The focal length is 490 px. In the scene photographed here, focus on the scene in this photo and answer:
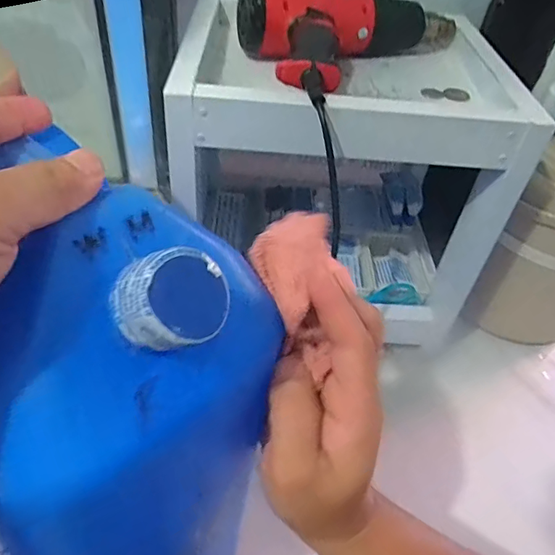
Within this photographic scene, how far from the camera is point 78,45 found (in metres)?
0.655

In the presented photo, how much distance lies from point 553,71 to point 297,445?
2.138 feet

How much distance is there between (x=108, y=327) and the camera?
19.3 centimetres

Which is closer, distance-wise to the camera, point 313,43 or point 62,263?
point 62,263

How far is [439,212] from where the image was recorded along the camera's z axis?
75.5cm

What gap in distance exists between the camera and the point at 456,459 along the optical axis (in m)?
0.630

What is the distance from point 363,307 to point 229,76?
37.3 cm

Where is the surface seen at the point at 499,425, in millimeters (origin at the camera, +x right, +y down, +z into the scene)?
(293, 196, 654)

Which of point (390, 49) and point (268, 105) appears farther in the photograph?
point (390, 49)

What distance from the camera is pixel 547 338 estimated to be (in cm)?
73.6

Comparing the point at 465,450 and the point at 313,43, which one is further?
the point at 465,450

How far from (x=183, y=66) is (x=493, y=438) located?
58.6 cm

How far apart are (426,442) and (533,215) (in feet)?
1.043

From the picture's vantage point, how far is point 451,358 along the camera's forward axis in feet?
2.297

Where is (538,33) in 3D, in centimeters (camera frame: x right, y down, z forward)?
(35.2, -32.9, 66.5)

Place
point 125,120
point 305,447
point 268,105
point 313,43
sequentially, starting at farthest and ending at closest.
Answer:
point 125,120
point 313,43
point 268,105
point 305,447

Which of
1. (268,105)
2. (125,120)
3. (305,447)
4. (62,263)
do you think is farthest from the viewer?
(125,120)

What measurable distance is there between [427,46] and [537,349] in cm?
45.3

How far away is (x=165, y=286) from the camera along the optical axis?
0.590 feet

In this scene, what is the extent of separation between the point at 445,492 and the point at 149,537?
17.76 inches

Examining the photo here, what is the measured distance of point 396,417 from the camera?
2.179 feet

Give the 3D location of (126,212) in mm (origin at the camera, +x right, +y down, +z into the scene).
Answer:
(-64, -27, 206)

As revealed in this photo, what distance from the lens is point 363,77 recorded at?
1.871 feet
